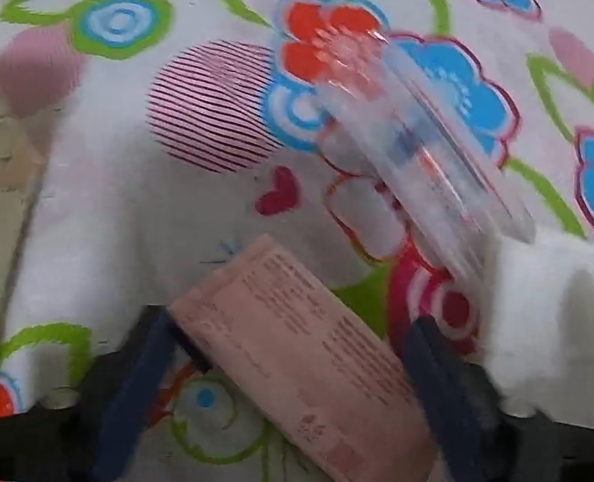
<question>Distance from camera: which is greater, the pink packet @ (305, 379) or the point at (571, 129)?</question>
<answer>point at (571, 129)</answer>
<question>Does the point at (273, 279) sit beyond the 4in mark from the camera?</question>
<answer>yes</answer>
<question>Quick one: depth of the point at (189, 463), in inches?</question>
<answer>4.3</answer>
<question>Could you figure out which of the point at (568, 364) and the point at (52, 243) is farther away?</question>
<answer>point at (52, 243)</answer>
<question>depth of the point at (578, 381)
(Unit: inches)</question>
<answer>3.8</answer>
<question>Let me know the depth of the point at (60, 433). (Unit: inches)</question>
<answer>2.6</answer>
<question>How much is the distance from the pink packet @ (305, 379) to the point at (571, 129), in inches?</question>
<answer>7.2</answer>
